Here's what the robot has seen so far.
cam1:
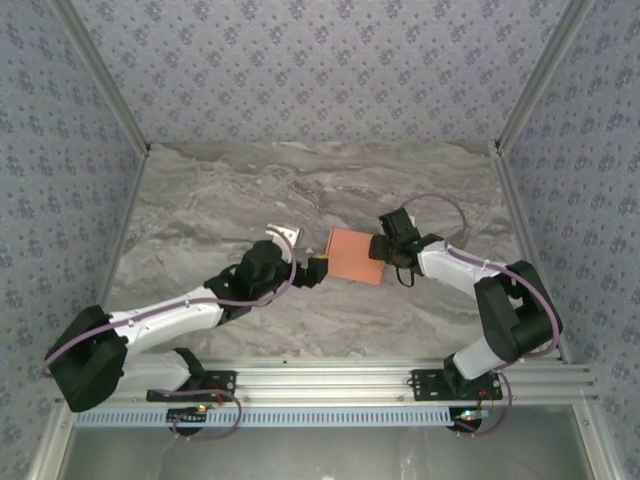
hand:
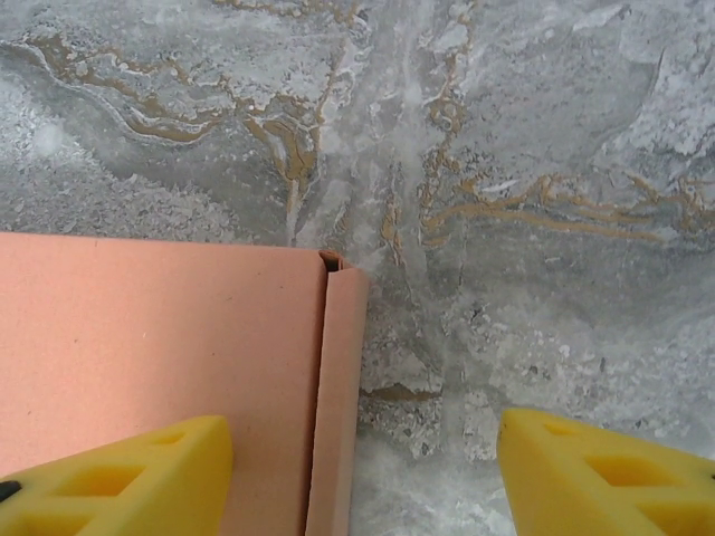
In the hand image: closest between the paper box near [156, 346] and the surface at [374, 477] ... the paper box near [156, 346]
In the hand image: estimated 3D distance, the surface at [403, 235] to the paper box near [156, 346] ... 7.5 cm
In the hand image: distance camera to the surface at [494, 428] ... 12.5 cm
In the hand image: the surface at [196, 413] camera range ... 9.4 cm
